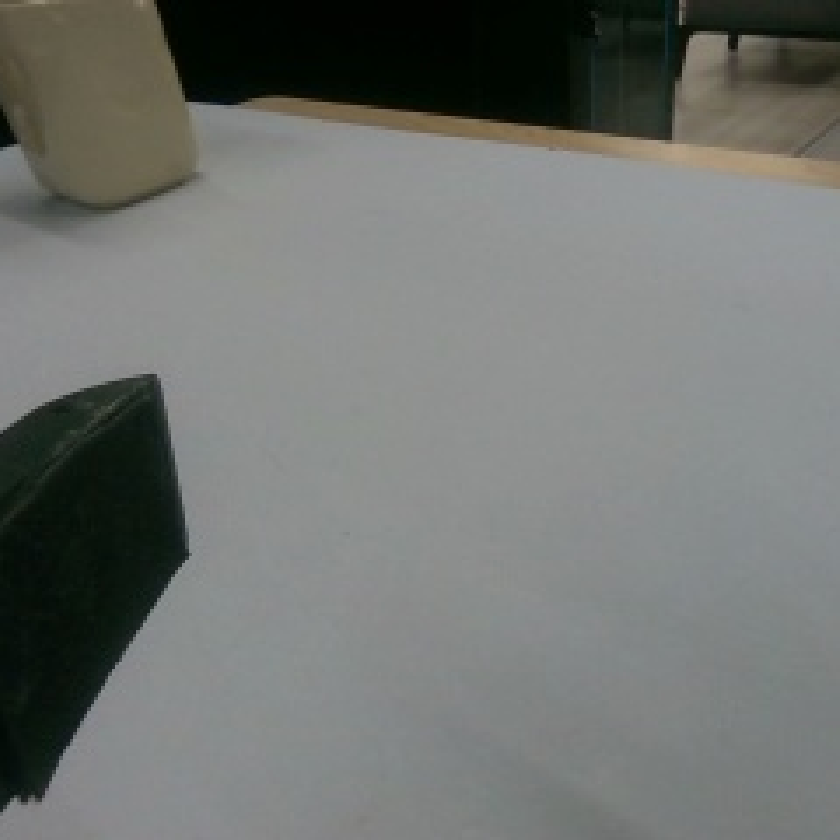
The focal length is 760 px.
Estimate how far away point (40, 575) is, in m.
0.066
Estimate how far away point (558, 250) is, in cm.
35.2
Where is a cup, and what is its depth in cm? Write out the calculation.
Location: (78, 61)
Opposite edges: (9, 113), (168, 60)
Apparent size = sqrt((168 - 9)^2 + (113 - 60)^2) = 168 px
Actual size ≈ 9.2 cm
Distance = focal length * actual size / apparent size = 760 * 9.2 / 168 = 41.6 cm
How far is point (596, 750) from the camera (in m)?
0.155
